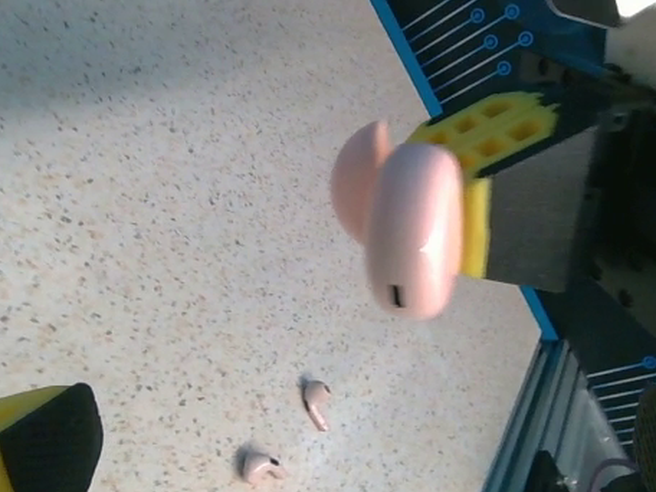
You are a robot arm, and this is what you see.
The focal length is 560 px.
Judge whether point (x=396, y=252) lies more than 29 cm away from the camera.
no
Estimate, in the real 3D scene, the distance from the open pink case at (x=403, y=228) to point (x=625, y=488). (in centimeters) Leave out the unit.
43.9
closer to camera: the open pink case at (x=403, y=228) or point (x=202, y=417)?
open pink case at (x=403, y=228)
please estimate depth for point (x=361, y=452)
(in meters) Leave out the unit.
0.396
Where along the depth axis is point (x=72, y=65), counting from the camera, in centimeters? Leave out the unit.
32.6
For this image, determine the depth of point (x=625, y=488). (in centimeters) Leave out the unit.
45.2
